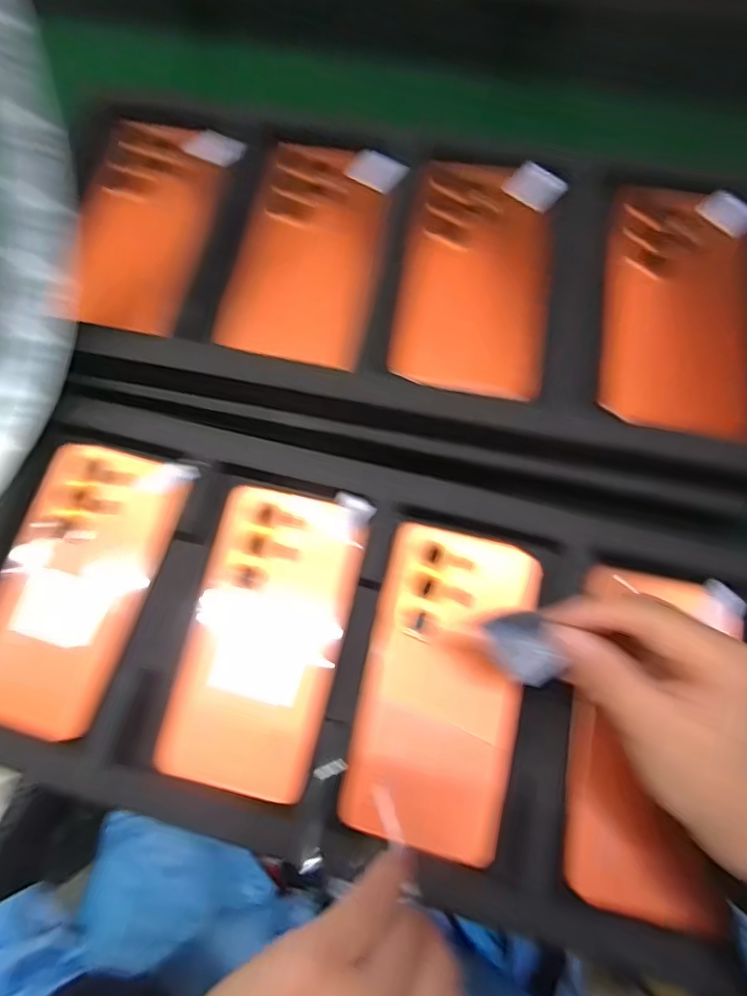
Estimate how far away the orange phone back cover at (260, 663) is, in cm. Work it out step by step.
Endpoints: (303, 493), (221, 791)
True span: about 17.9 cm
Apparent span = sqrt((303 - 221)^2 + (791 - 493)^2) = 309 px
Focal length: about 550 px
Distance from the camera = focal length * true span / apparent span = 550 * 17.9 / 309 = 31.9 cm
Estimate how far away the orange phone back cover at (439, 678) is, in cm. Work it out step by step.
Endpoints: (474, 535), (413, 849)
True span: about 17.8 cm
Apparent span = sqrt((474 - 413)^2 + (849 - 535)^2) = 320 px
Distance from the camera = focal length * true span / apparent span = 550 * 17.8 / 320 = 30.6 cm
